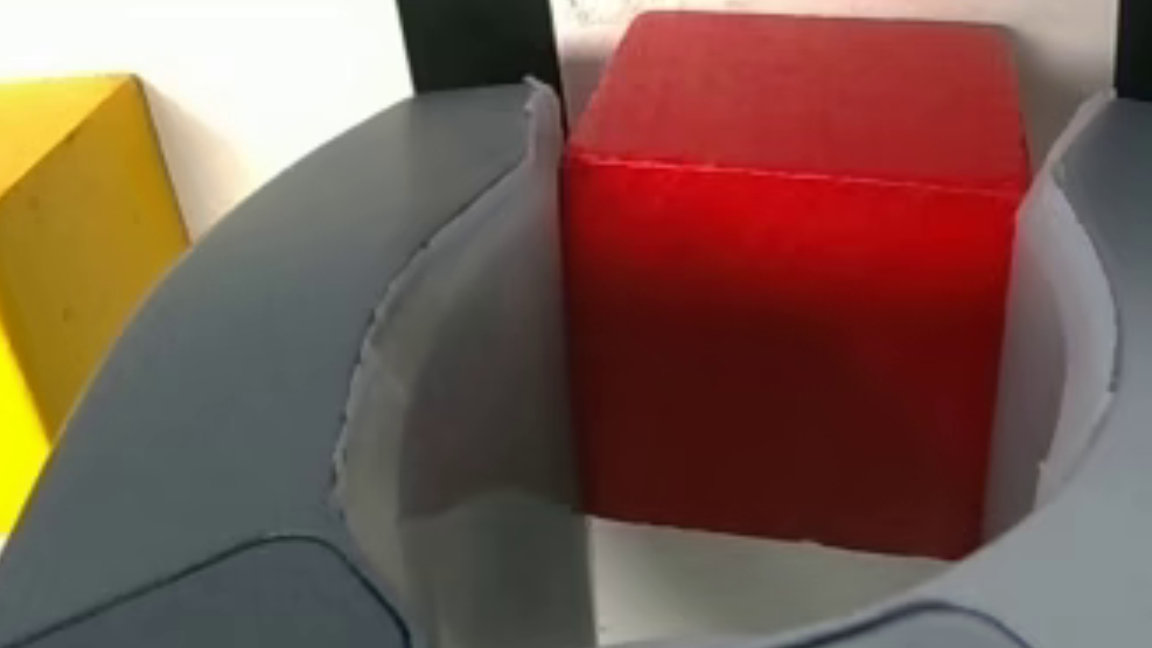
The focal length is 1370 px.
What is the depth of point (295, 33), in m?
0.163
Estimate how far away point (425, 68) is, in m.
0.163
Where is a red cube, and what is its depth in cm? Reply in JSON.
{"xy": [793, 190], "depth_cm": 11.3}
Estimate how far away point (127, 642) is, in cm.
7.2
